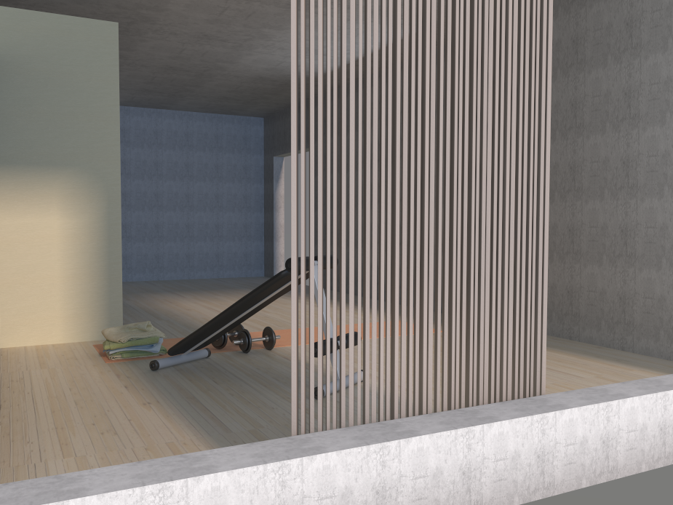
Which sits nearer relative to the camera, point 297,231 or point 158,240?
point 297,231

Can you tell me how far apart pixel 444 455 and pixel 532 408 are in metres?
0.45

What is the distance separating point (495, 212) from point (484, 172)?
0.16m

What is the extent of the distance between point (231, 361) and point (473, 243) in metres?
2.47

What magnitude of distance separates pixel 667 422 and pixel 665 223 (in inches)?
87.4

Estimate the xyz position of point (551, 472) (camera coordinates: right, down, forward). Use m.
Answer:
(0.78, 0.80, 2.32)

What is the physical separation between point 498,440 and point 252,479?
2.90ft

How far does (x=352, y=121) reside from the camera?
6.97 feet

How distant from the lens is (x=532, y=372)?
253 centimetres

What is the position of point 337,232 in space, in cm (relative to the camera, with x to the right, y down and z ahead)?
(2, -27, 882)

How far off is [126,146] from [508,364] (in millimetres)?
8968

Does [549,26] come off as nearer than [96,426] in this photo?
Yes

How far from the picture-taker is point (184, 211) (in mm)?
10689

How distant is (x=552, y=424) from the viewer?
2309mm

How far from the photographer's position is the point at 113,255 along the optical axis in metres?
5.18

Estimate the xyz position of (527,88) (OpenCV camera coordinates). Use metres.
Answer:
(0.73, -0.63, 2.46)

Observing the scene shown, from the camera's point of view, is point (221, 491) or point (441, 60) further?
point (441, 60)

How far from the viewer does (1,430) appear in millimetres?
2925

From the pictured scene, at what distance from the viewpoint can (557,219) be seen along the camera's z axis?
529 centimetres

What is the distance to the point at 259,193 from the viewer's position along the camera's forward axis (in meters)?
11.3

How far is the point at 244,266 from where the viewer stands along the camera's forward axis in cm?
1121

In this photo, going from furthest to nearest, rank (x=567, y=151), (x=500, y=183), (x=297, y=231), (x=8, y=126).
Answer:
(x=567, y=151) > (x=8, y=126) > (x=500, y=183) > (x=297, y=231)

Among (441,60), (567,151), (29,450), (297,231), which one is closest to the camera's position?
(297,231)
